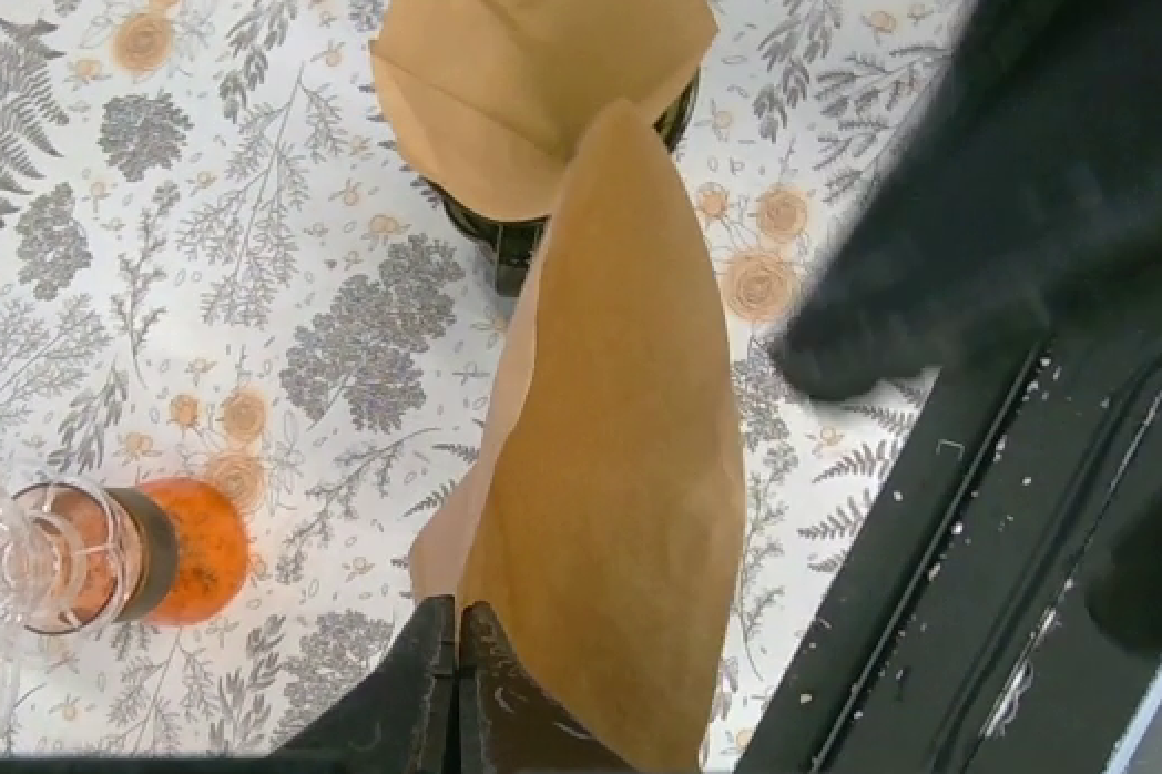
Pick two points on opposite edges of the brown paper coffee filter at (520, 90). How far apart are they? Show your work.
Actual size ~ 9.9 cm
Edge pixels: (378, 90), (681, 90)
Apparent size = 681 - 378 = 303 px
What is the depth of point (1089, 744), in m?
0.447
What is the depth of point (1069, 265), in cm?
6.5
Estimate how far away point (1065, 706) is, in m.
0.449
